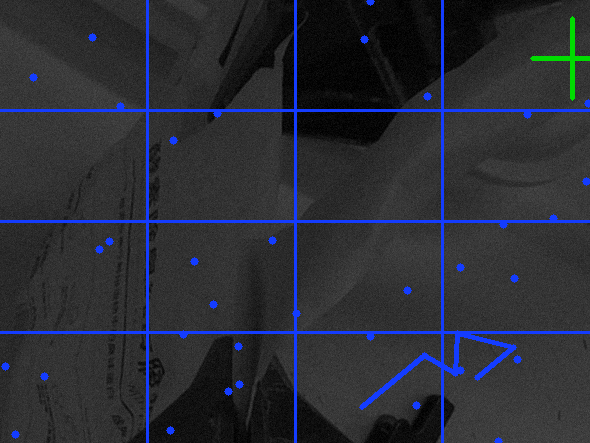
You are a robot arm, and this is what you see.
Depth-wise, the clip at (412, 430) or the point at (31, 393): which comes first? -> The point at (31, 393)
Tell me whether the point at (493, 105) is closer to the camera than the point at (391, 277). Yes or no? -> Yes
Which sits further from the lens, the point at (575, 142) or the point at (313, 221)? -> The point at (575, 142)
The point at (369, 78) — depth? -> 7.1 inches
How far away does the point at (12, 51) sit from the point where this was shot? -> 16.2 inches
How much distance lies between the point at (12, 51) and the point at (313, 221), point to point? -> 15.5 inches
